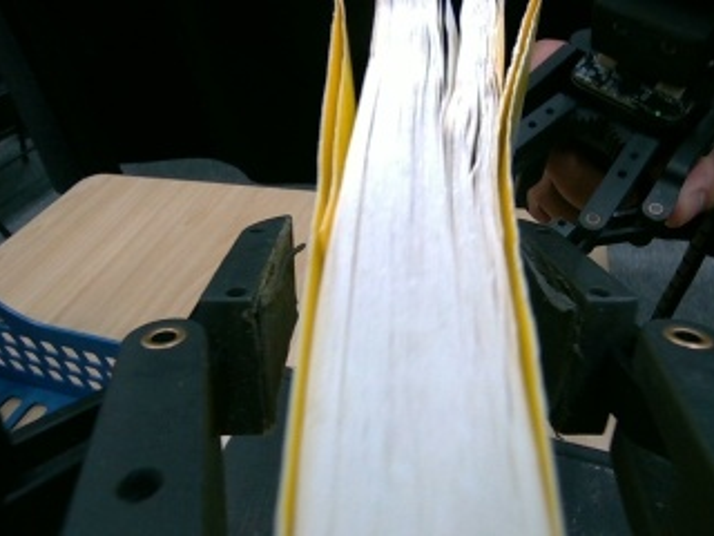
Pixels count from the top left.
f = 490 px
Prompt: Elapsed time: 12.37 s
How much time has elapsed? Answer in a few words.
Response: 12.37 s

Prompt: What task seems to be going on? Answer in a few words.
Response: Gripping a book

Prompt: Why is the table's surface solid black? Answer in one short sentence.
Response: The table's surface isn't black; it is light wood-coloured.

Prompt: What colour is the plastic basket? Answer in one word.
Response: Blue

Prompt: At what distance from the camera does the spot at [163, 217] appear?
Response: 52.6 cm

